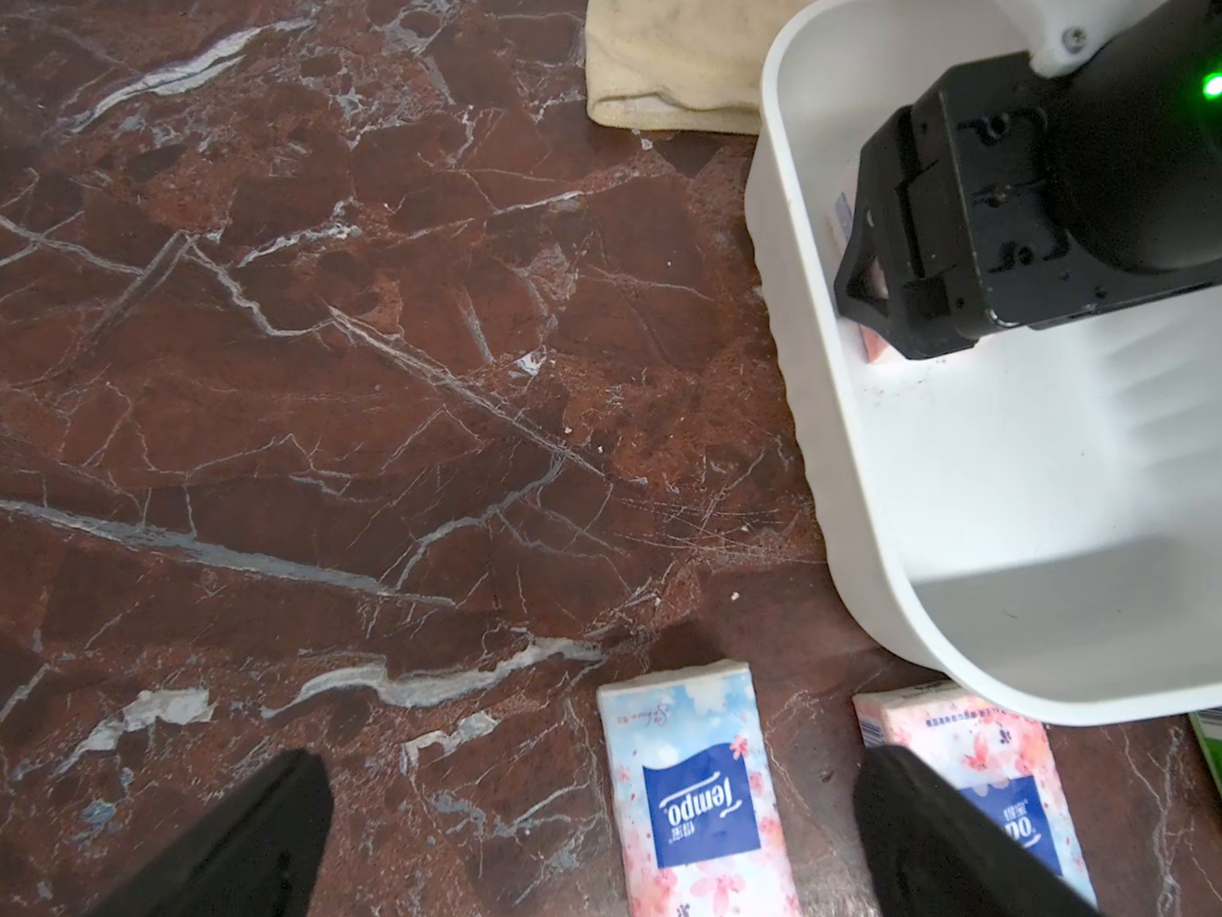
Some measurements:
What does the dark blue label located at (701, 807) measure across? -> 0.03m.
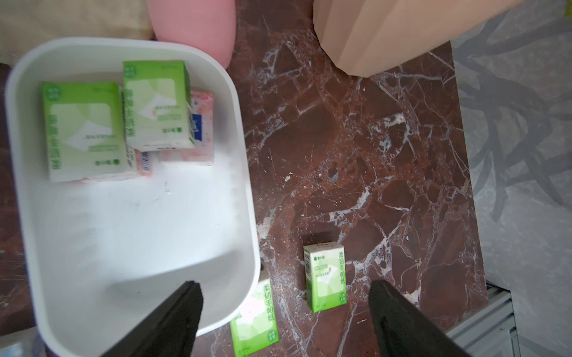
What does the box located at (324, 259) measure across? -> 0.05m.
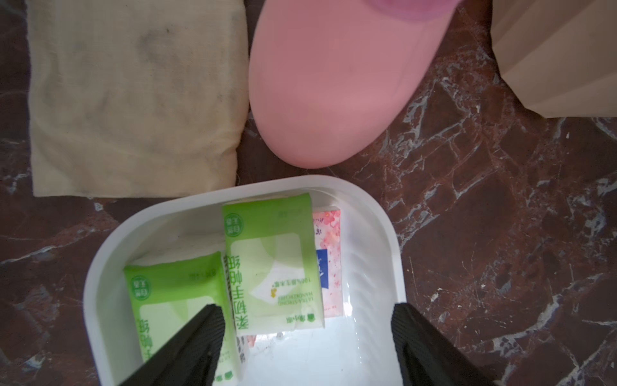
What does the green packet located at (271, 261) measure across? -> 0.05m.
